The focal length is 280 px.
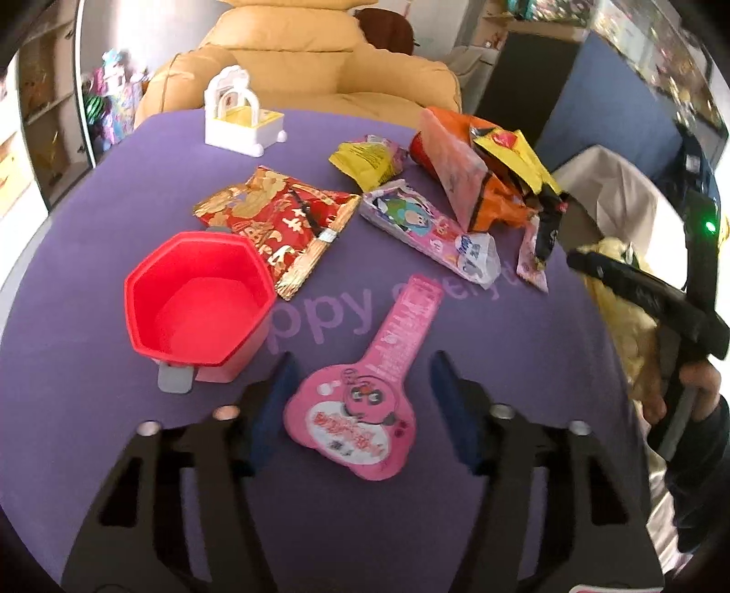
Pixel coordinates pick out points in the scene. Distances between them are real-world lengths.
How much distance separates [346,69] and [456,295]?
856 millimetres

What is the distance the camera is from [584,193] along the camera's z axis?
1.638ft

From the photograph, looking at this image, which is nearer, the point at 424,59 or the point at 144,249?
the point at 144,249

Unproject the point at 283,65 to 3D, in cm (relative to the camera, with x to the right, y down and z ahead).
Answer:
(-24.3, -69.3, 62.5)

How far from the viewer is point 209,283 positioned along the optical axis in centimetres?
13.4

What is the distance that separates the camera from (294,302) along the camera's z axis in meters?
0.146

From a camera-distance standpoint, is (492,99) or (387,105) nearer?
(387,105)

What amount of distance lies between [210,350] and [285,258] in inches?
2.40

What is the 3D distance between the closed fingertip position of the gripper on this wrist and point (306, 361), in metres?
0.026

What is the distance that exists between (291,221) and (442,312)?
10.4cm

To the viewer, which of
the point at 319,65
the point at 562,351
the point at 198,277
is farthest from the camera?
the point at 319,65

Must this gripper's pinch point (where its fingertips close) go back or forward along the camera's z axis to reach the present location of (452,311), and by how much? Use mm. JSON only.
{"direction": "forward", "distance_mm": 40}

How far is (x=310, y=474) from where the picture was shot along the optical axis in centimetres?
9.8

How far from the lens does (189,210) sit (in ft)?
0.550

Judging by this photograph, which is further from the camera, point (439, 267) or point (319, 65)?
point (319, 65)

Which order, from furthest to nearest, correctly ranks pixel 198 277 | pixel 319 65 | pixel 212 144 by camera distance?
pixel 319 65 → pixel 212 144 → pixel 198 277

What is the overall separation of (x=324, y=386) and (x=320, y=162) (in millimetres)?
211

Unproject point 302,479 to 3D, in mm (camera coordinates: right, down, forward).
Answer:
(-25, 78, 96)

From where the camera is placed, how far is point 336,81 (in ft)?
2.309

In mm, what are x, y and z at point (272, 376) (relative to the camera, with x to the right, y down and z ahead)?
(-33, 31, 97)

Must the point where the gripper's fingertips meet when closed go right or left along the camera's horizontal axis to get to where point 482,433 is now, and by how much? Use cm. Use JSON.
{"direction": "right", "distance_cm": 3.5}

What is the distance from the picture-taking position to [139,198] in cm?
16.2

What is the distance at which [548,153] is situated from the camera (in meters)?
0.513

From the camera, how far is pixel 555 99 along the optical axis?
0.408 m

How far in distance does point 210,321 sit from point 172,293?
0.088ft

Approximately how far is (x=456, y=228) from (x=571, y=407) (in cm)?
16.5

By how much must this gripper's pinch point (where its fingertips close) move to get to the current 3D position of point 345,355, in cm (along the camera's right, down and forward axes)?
(-0.8, -0.3, 0.5)
